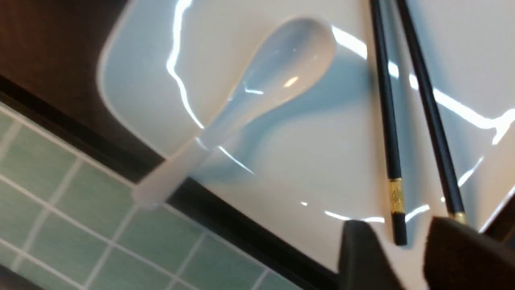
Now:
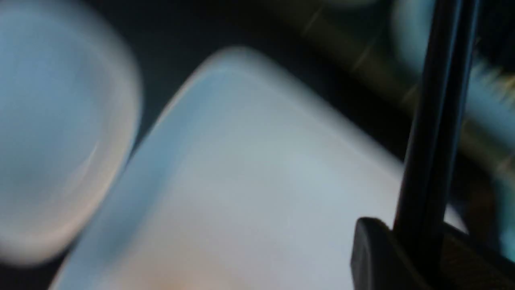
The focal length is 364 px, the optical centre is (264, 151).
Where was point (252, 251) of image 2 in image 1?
[348, 16]
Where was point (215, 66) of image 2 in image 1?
out of view
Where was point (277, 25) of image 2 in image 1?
out of view
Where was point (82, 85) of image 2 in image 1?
out of view
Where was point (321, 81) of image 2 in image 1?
out of view
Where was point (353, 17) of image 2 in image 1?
out of view
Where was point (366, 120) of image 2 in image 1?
out of view
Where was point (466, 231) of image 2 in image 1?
out of view
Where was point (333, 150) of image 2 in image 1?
out of view
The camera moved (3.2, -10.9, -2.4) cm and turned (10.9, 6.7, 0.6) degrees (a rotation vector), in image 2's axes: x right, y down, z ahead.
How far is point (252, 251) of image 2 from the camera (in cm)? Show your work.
Same point in image 1: (348, 16)
Lens distortion: small
Without the rotation = (348, 16) rotated by (-10.9, -6.7, -0.6) degrees = (300, 92)
Shift in y = 92 − 251 = -159 px
Pixels from centre = 92 − 151 = -59 px
Depth = (focal length × move down − pixels from centre × move ahead) ÷ shift = (364 × (-10.9) − (-59) × (-2.4)) ÷ (-159) = (-3967.6 − 141.6) ÷ (-159) = -4109.2 ÷ (-159) = 25.8 cm
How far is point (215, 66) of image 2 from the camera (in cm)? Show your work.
Same point in image 1: out of view, so can't triangulate
Depth ≈ 26.7 cm
